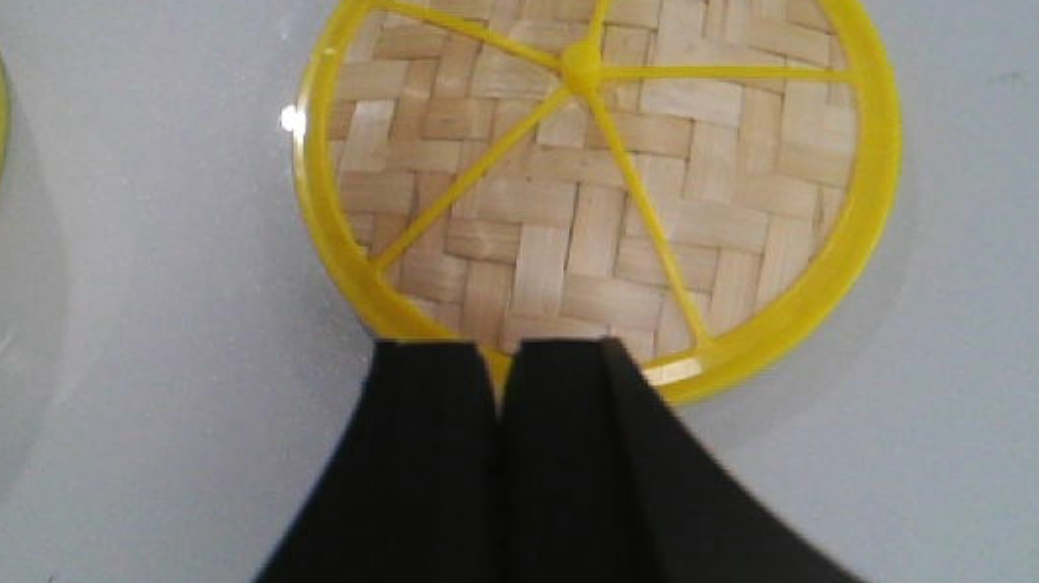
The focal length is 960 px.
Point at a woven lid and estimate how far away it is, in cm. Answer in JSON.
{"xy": [597, 106], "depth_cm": 33.0}
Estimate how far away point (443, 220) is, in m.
0.330
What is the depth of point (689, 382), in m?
0.309
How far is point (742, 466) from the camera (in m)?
0.314
